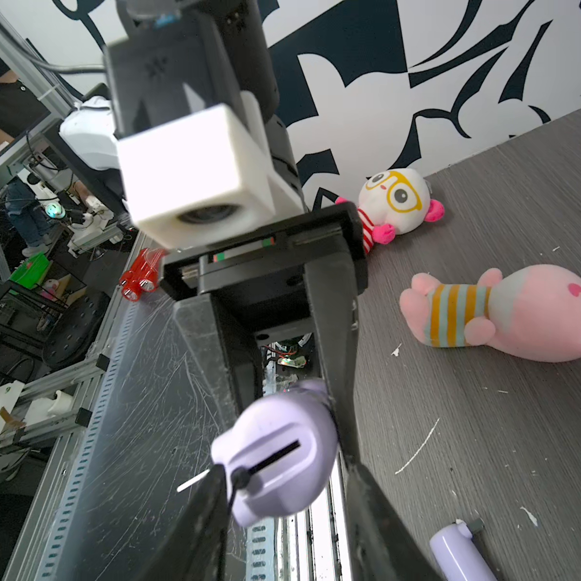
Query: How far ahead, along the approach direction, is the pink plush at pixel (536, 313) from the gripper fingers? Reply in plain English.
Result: It's 21.6 cm.
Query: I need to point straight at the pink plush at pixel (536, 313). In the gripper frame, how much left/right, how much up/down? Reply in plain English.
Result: Shift 23.4 cm to the right and 7.1 cm down.
